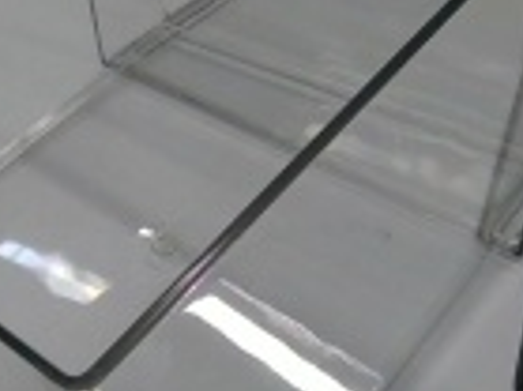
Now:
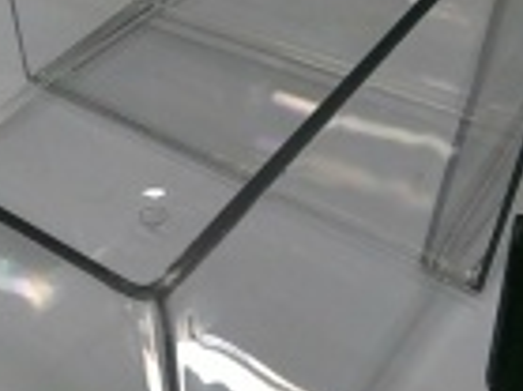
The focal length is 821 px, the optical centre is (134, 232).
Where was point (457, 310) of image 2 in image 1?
[502, 277]
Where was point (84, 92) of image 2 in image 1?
[157, 76]
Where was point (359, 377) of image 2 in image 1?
[409, 334]
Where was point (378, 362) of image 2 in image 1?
[427, 321]
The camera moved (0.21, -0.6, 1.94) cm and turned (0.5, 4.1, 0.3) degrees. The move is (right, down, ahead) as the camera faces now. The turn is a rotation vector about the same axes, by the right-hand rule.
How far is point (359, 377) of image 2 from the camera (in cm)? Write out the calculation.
Same point in image 1: (409, 334)
Lens distortion: small
Corrected for the turn = (409, 334) rotated by (-0.5, -4.1, -0.3) degrees = (346, 338)
Disparity in y = 338 - 377 = -39 px
Pixels from centre = 338 - 232 = 106 px
Depth = (focal length * move down - pixels from centre * move ahead) / disparity = (821 * (-0.6) - 106 * 1.94) / (-39) = (-492.6 - 205.64) / (-39) = -698.24 / (-39) = 17.9 cm
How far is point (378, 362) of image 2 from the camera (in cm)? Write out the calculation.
Same point in image 1: (427, 321)
Lens distortion: small
Corrected for the turn = (427, 321) rotated by (-0.5, -4.1, -0.3) degrees = (363, 325)
Disparity in y = 325 - 362 = -37 px
Pixels from centre = 325 - 232 = 93 px
Depth = (focal length * move down - pixels from centre * move ahead) / disparity = (821 * (-0.6) - 93 * 1.94) / (-37) = (-492.6 - 180.42) / (-37) = -673.02 / (-37) = 18.2 cm
